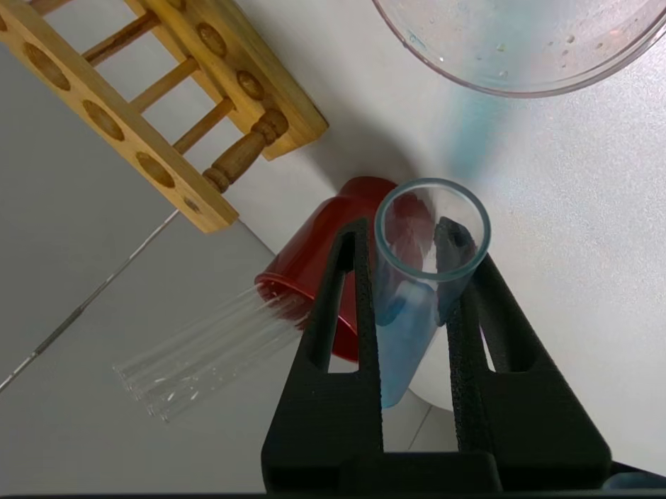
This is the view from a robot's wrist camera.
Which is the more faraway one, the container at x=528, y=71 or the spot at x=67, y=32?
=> The spot at x=67, y=32
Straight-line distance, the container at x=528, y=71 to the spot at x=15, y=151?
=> ~382 millimeters
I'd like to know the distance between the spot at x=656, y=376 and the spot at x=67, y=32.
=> ~486 millimeters
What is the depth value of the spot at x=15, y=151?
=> ~368 millimeters
